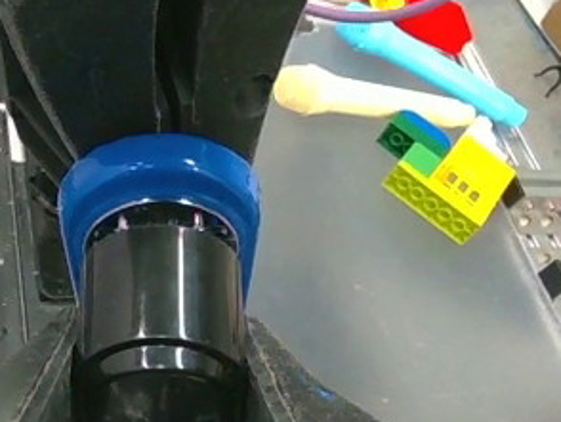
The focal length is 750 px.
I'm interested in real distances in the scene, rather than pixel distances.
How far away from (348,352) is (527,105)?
204.6cm

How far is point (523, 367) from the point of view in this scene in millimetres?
699

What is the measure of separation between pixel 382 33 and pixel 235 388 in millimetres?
789

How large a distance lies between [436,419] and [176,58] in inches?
21.85

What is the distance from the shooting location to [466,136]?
0.804 meters

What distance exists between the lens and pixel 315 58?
82.8 centimetres

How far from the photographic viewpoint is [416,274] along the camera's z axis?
710 mm

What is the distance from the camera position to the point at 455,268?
737mm

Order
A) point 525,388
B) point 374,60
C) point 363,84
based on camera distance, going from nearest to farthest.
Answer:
point 525,388
point 363,84
point 374,60

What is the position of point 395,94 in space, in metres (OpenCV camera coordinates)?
(0.115, -0.119, 0.797)

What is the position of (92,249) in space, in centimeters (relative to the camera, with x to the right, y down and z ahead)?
(-3.2, 0.7, 12.4)

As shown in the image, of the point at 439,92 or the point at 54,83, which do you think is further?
the point at 439,92

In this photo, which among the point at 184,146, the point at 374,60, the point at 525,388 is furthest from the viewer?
the point at 374,60

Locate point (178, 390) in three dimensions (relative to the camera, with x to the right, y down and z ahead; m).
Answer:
(-0.015, 0.027, 0.110)

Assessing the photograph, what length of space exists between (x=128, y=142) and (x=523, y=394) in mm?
628

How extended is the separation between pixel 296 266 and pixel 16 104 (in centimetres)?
51.3

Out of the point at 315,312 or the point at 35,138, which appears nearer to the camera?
the point at 35,138

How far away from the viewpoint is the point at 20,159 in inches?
23.47

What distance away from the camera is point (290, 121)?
0.760m

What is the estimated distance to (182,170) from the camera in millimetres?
125

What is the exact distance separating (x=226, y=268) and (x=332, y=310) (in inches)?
20.76

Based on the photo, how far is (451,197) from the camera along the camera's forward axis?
0.753 metres
